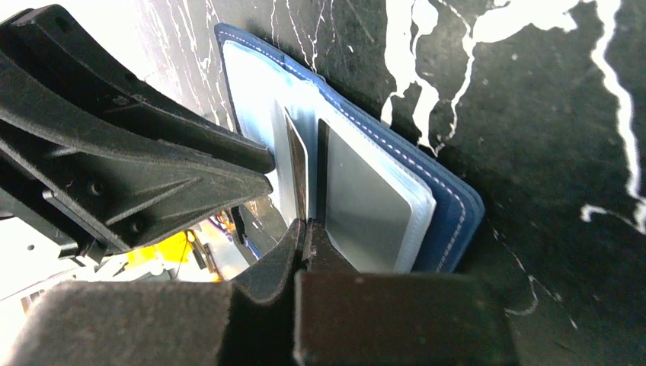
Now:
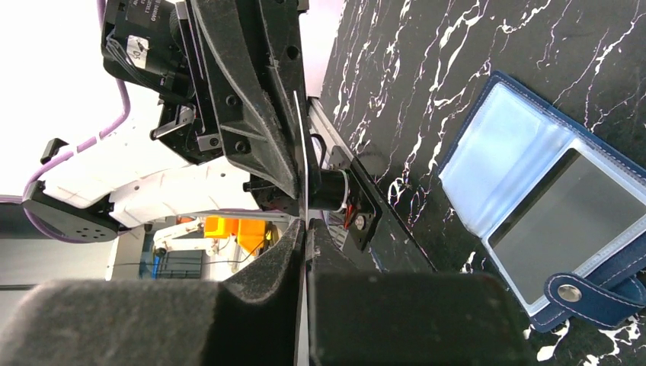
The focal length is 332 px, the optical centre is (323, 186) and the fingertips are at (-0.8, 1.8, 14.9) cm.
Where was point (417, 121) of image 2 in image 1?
[204, 92]
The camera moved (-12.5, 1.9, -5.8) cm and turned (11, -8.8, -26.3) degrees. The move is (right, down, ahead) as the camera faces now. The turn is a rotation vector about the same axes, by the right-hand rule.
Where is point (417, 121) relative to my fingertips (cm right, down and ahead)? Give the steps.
Match in image 1: (204, 92)
Lens distortion: small
With the camera's turn undone = (204, 92) rotated by (-11, 8.8, 26.3) degrees = (297, 130)
Parallax in x = 297 − 417 = -120 px
Pixels from centre = 297 − 323 = -26 px
Depth = (focal length × move right − pixels from centre × move ahead) ÷ parallax = (332 × (-12.5) − (-26) × (-5.8)) ÷ (-120) = (-4150 − 150.8) ÷ (-120) = -4300.8 ÷ (-120) = 35.8 cm
Right of the camera = (x − centre x) × depth ÷ focal length = (417 − 323) × 35.8 ÷ 332 = 10.1 cm
Down from the camera = (y − centre y) × depth ÷ focal length = (121 − 186) × 35.8 ÷ 332 = -7.0 cm
Offset = (right, down, depth) − fingertips = (10.1, -7.0, 35.8) − (-0.8, 1.8, 14.9) = (10.9, -8.8, 20.9) cm
Between the fingers? no
